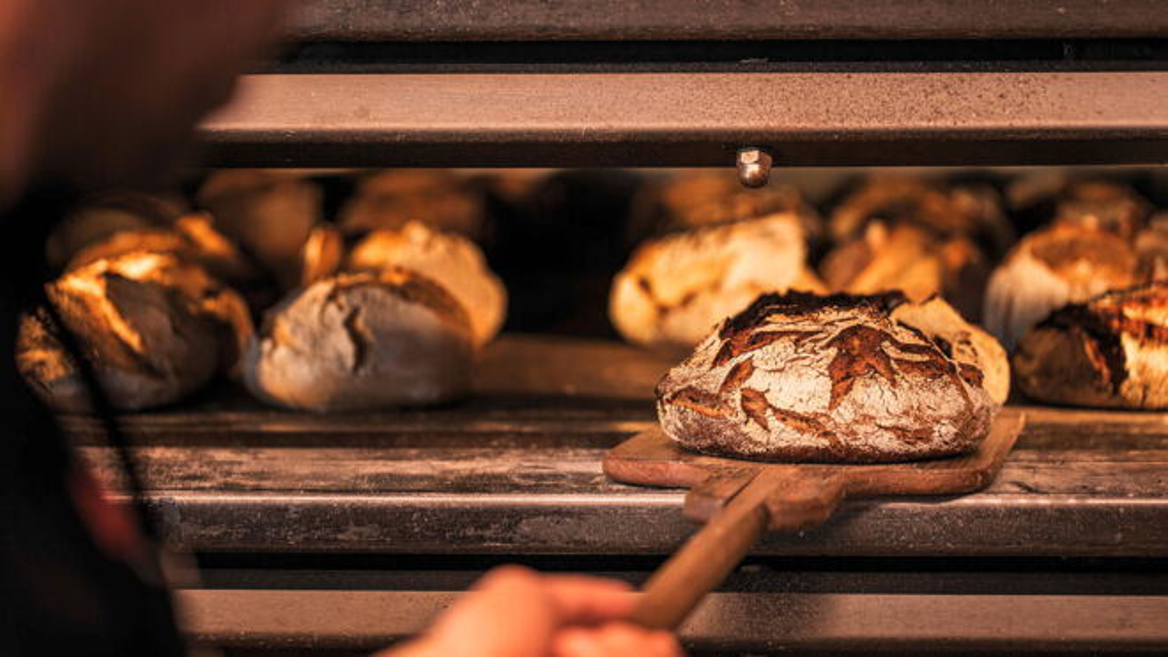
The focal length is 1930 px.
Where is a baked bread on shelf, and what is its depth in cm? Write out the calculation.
Pixel: (827, 385)
Edge pixels: (660, 385), (983, 385)
Span in pixels = 983 - 660 = 323 px
Real span ≈ 25.1 cm
Distance from the camera = focal length * real span / span in pixels = 1930 * 25.1 / 323 = 150.0 cm
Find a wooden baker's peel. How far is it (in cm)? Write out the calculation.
Pixel: (774, 502)
Edge pixels: (611, 477), (1011, 445)
Span in pixels = sqrt((1011 - 611)^2 + (477 - 445)^2) = 401 px
Real span ≈ 28.5 cm
Distance from the camera = focal length * real span / span in pixels = 1930 * 28.5 / 401 = 137.2 cm
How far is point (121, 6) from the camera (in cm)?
83.6
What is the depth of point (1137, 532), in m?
1.43
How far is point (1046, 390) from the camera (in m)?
1.90
